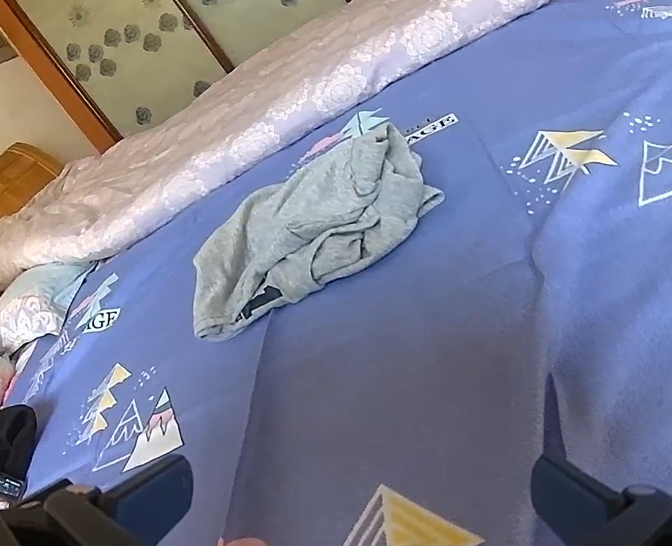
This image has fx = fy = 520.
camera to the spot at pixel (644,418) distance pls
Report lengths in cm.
Approximately 21.0 cm
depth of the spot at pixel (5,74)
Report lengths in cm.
Approximately 187.9 cm
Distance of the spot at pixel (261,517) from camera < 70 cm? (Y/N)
Y
